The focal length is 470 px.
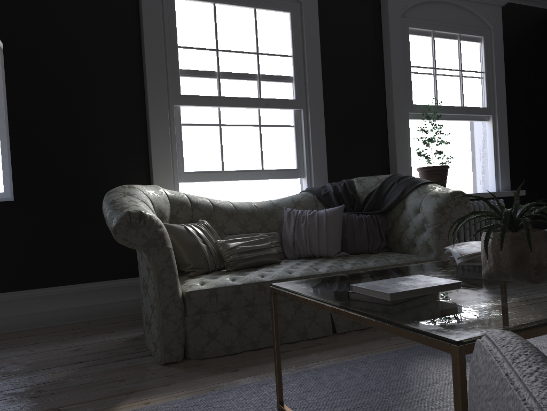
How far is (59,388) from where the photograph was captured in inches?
101

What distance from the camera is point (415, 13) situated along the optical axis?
564 cm

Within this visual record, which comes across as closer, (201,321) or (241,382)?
(241,382)

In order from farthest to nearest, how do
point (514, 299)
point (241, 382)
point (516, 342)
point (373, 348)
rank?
1. point (373, 348)
2. point (241, 382)
3. point (514, 299)
4. point (516, 342)

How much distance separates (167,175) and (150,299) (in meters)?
1.69

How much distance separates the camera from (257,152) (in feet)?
15.9

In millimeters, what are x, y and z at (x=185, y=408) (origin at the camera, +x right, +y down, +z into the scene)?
(-407, 889, 2180)

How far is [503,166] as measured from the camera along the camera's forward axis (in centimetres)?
616

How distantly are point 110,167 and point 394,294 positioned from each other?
11.2 ft

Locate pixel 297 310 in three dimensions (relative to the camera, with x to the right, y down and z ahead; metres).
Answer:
(0.16, 0.65, 3.20)

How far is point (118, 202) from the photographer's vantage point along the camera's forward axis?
299cm

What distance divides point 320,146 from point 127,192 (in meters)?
2.40

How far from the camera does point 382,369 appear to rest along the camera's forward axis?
99.4 inches

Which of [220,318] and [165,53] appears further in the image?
[165,53]

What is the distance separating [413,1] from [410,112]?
1291 millimetres

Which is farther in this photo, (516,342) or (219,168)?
(219,168)

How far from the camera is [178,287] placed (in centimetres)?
288

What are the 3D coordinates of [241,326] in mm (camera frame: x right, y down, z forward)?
(-204, 711, 3034)

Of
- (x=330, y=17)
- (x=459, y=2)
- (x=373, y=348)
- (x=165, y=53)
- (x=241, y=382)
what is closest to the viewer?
(x=241, y=382)

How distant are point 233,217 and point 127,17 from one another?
2.11 metres

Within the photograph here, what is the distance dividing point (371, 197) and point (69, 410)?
2.96 meters

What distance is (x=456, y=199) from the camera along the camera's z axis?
12.3 feet

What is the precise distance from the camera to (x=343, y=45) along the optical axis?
5.32m
